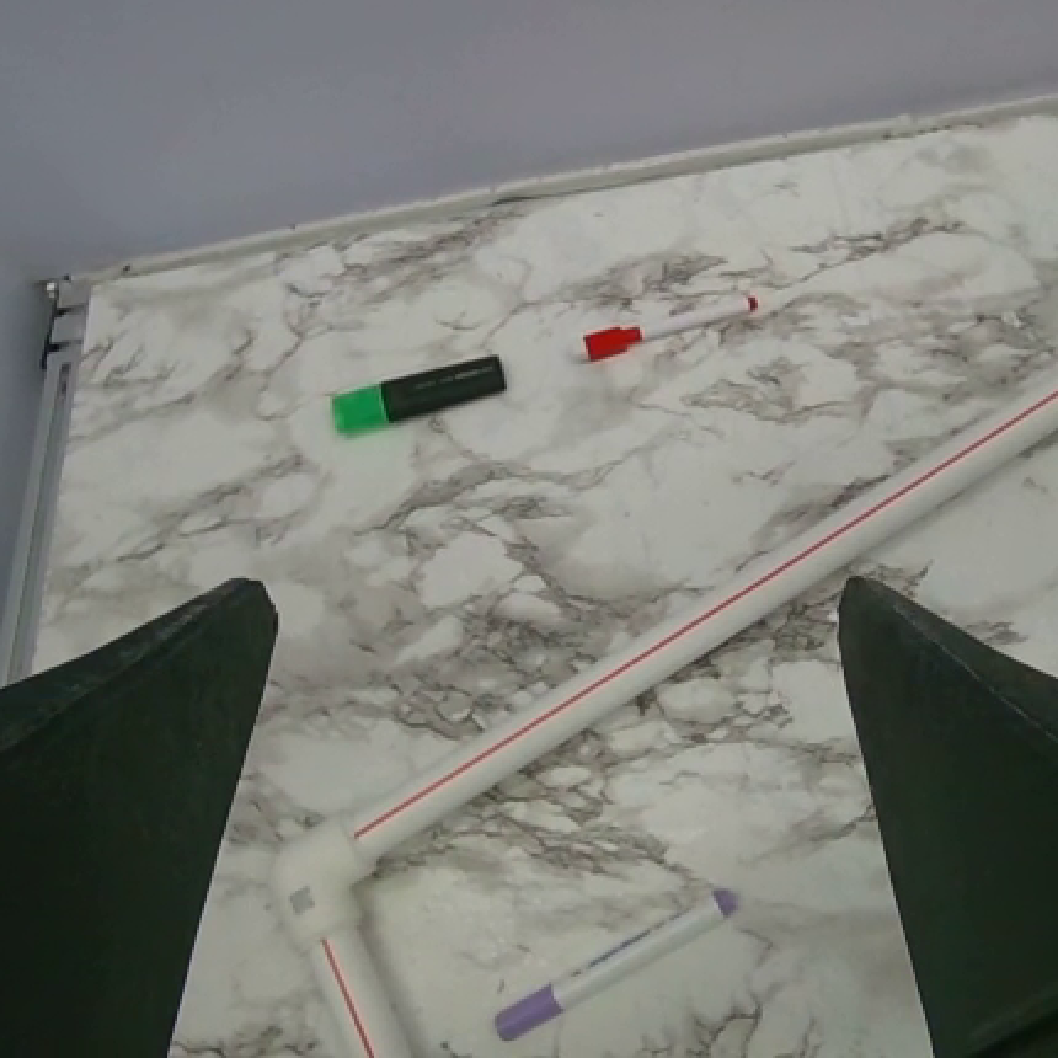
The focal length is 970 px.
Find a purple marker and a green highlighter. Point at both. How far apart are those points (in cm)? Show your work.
Purple marker: pixel (692, 923), depth ≈ 44.4 cm
Green highlighter: pixel (397, 399), depth ≈ 57.4 cm
Gap in the image plane ≈ 30.1 cm
Depth gap = 57.4 - 44.4 = 13.0 cm
Total distance = sqrt(gap in the image plane^2 + depth gap^2) = sqrt(30.1^2 + 13.0^2) = 32.8 cm
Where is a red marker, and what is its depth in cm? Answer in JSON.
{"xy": [608, 343], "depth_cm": 57.3}
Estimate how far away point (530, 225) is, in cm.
62.9
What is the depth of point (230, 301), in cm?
64.4
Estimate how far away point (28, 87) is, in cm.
54.9
